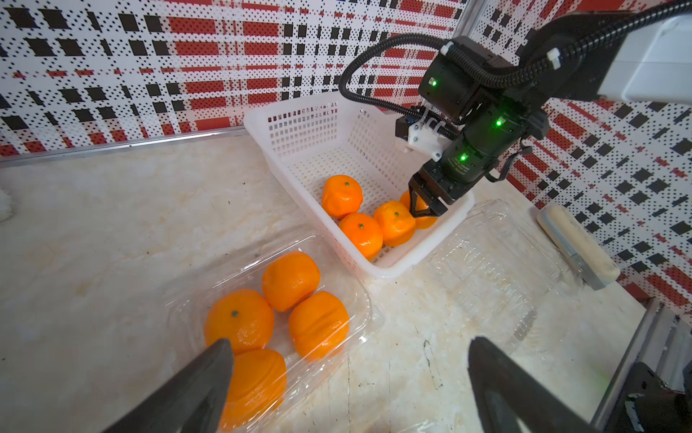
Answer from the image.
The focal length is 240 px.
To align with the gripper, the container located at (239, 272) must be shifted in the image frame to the right.
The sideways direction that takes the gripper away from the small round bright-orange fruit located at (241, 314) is right.
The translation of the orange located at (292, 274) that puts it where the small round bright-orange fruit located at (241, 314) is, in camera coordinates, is 0.048 meters to the left, 0.034 meters down and 0.032 meters back.
